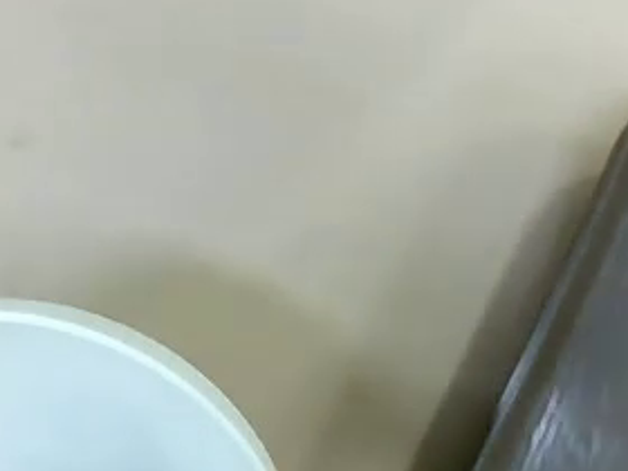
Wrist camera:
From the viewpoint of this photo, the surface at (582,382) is twenty-three centimetres away.
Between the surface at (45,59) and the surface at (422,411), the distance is fifteen centimetres.
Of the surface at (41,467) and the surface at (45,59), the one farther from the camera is the surface at (45,59).
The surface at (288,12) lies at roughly twenty-three centimetres from the camera.
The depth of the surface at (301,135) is twenty-three centimetres.
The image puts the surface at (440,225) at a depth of twenty-three centimetres.
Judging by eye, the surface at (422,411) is twenty-four centimetres from the camera.
